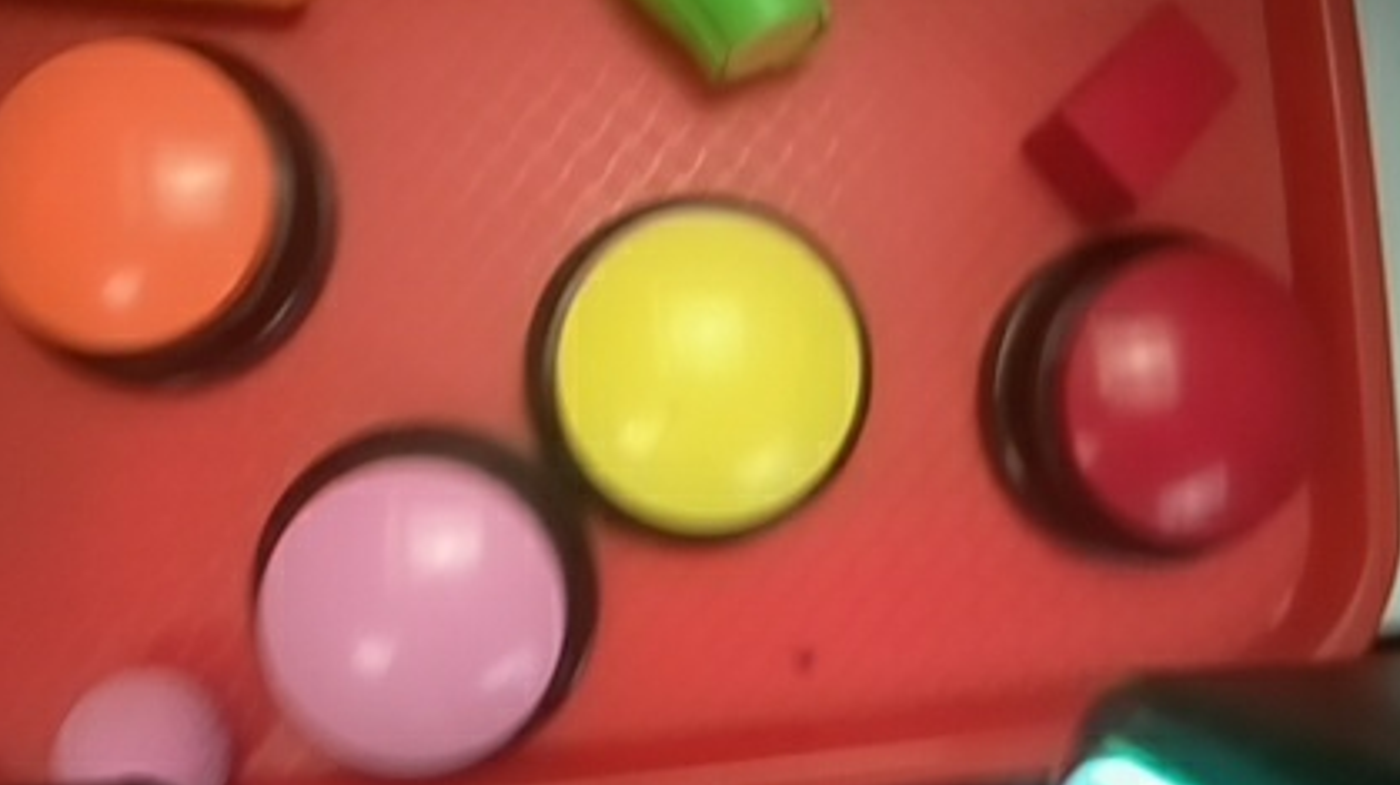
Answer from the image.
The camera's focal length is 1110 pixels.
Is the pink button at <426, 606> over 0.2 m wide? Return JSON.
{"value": false}

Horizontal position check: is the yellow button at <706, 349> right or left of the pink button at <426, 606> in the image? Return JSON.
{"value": "right"}

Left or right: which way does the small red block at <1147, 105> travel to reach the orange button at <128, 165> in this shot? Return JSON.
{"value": "left"}

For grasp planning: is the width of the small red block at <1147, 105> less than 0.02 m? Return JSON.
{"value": false}

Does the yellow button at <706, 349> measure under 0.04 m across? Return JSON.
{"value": false}

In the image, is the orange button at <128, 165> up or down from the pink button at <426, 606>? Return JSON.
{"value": "up"}

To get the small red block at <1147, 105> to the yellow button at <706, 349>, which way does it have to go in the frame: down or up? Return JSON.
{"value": "down"}

